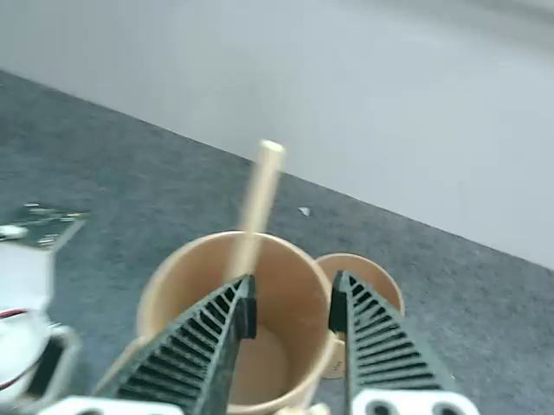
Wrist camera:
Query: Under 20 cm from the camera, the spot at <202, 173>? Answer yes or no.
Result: no
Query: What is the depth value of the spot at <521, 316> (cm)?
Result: 39.1 cm
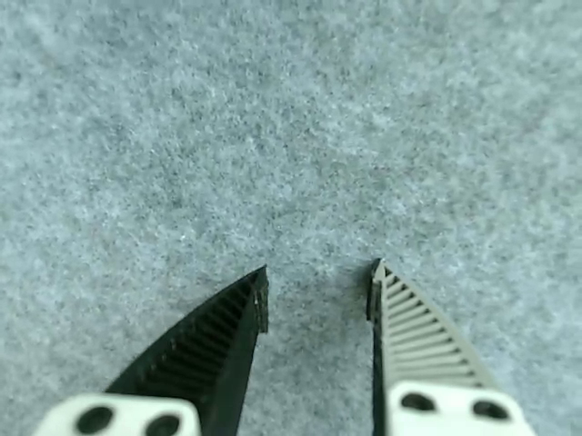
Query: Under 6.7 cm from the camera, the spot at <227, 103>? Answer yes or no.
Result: no
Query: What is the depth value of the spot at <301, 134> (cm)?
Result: 14.9 cm
